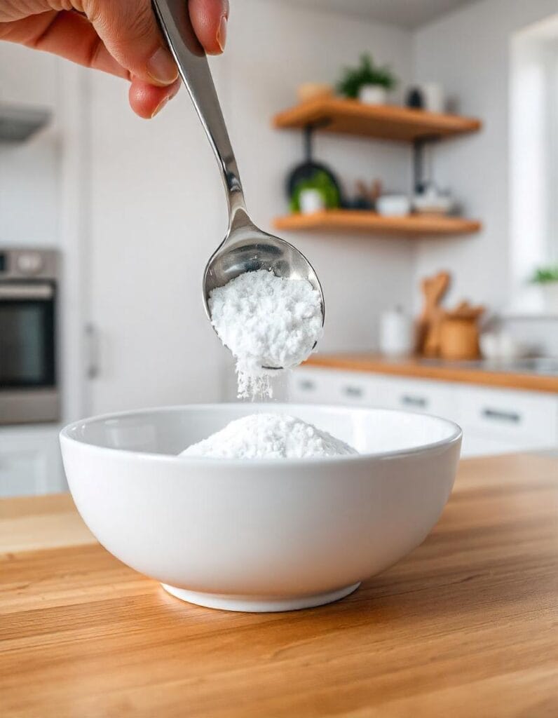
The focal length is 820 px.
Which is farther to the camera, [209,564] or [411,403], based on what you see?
[411,403]

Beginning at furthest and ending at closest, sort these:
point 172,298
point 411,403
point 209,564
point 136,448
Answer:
point 172,298
point 411,403
point 136,448
point 209,564

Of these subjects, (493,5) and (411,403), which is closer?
(411,403)

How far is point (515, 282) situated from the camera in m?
3.39

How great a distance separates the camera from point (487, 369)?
8.61ft

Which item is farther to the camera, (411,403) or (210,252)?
(210,252)

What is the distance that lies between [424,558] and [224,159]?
42 centimetres

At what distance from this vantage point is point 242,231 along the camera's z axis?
2.84 ft

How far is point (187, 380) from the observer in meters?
3.34

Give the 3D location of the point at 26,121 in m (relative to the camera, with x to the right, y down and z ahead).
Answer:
(-0.80, -0.75, 2.61)

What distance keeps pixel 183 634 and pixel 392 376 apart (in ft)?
7.84

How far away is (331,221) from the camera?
326 cm

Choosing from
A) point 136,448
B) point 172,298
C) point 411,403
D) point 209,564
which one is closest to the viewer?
point 209,564

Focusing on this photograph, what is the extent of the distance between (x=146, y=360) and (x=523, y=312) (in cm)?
154

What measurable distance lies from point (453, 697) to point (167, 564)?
8.1 inches

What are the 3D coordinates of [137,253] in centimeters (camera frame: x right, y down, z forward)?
(-56, -42, 325)

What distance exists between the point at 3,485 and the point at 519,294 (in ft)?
7.03

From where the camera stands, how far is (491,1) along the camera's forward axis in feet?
11.2

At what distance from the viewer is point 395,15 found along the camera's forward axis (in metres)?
3.66

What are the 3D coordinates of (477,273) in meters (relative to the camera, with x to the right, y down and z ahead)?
(0.86, -0.37, 3.57)

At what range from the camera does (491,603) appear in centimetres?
59

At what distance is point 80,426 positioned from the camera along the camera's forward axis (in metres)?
0.67

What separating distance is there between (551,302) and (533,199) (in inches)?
18.5
